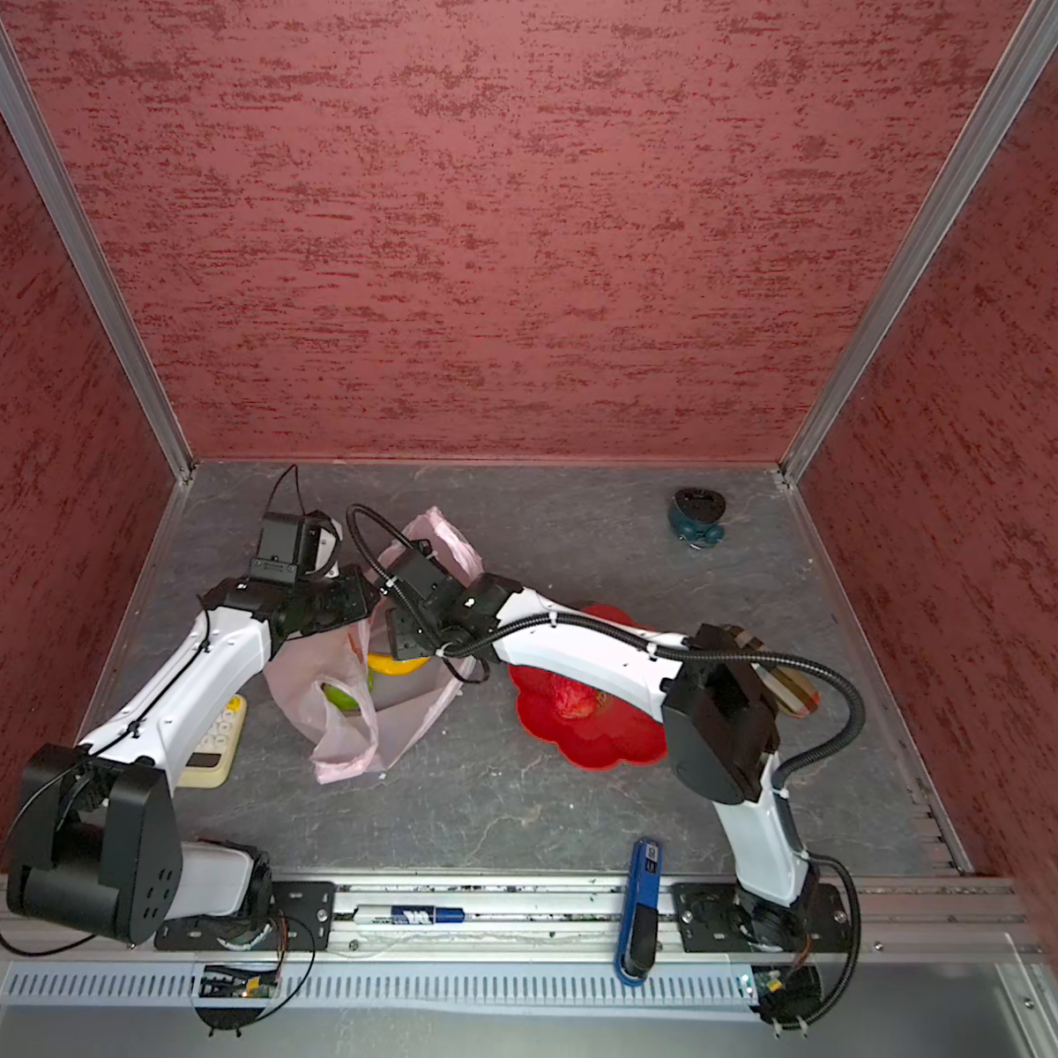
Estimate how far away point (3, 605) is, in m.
0.782
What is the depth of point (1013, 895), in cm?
78.2
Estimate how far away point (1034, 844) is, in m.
0.750
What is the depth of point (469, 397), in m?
1.145
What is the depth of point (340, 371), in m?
1.102
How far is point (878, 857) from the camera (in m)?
0.815
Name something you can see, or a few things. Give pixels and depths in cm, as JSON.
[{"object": "blue black handheld device", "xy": [643, 892], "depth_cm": 75.5}, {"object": "aluminium front rail", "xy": [942, 920], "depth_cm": 77.6}]
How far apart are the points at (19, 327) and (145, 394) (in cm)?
30.1
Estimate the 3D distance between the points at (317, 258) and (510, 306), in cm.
29.9
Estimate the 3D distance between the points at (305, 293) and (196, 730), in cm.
71.2
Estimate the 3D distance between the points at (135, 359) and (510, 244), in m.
0.638
